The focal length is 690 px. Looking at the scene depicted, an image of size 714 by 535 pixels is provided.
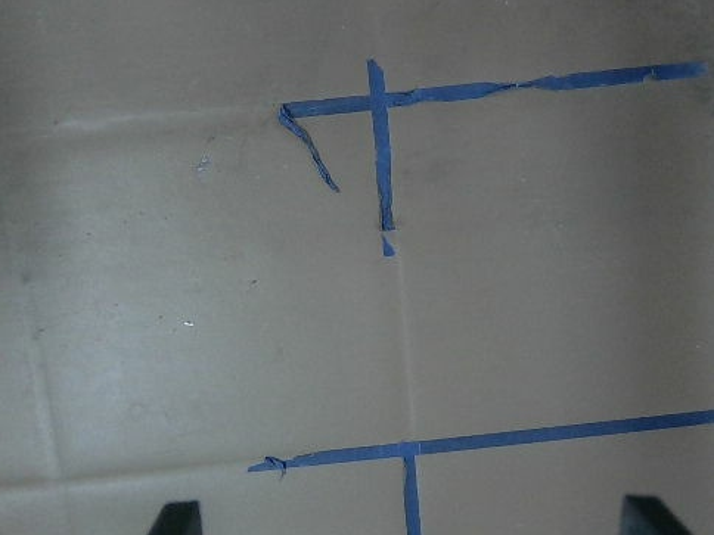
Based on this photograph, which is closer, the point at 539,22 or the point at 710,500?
the point at 539,22

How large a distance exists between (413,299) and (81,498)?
27.3 centimetres

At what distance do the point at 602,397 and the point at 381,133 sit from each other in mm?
241

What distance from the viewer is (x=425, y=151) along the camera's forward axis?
0.452 meters

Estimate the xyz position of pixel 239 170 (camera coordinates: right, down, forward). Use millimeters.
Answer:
(-77, -64, 450)

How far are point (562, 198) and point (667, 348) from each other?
0.431 feet

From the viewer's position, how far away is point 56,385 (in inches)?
18.51

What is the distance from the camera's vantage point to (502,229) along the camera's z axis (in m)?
0.462

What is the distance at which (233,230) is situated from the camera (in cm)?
45.6

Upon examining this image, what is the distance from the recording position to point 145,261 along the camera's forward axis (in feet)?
1.503

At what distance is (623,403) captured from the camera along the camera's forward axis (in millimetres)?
485

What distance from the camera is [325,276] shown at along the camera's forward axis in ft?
1.520

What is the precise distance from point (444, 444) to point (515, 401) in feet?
0.191

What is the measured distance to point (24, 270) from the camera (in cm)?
45.7

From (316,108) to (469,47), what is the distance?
4.18 inches

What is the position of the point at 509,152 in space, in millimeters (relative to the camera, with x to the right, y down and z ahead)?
(101, -76, 454)

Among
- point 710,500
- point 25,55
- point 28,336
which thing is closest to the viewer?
point 25,55

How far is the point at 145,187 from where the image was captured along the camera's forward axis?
0.450 meters

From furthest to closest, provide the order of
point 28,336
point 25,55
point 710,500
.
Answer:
point 710,500 > point 28,336 > point 25,55

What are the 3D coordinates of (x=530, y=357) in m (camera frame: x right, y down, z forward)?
(0.120, 0.063, 0.477)

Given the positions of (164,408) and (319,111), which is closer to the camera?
(319,111)

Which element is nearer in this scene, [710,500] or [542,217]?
[542,217]

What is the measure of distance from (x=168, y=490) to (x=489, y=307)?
0.259 meters
